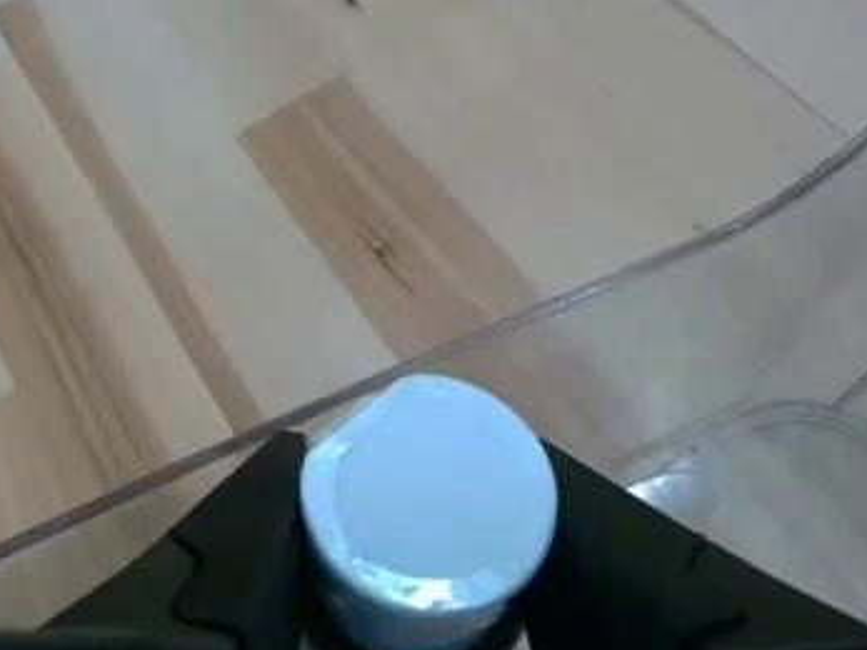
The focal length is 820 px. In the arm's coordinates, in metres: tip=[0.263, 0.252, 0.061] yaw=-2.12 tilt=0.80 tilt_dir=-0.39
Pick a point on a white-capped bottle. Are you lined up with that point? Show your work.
White-capped bottle: at (426, 501)
Spot straight below the gripper: (411, 467)
Offset right in the image ≈ 0.003 m
Offset up in the image ≈ -0.010 m
Image right, in the arm's axes = (cos(yaw), sin(yaw)) = (cos(-2.12), sin(-2.12)) = (-0.522, -0.853)
Image up, in the arm's axes = (-sin(yaw), cos(yaw)) = (0.853, -0.522)
Move = offset right × image right + offset up × image up = 0.003 × (-0.522, -0.853) + (-0.010) × (0.853, -0.522) = (-0.010, 0.003) m
New position = tip + move = (0.263, 0.252) + (-0.010, 0.003) = (0.253, 0.255) m
Distance to move = √((-0.010)² + 0.003²) = 0.010 m
Lined up (within 0.02 m)? 0.010 < 0.02, so yes
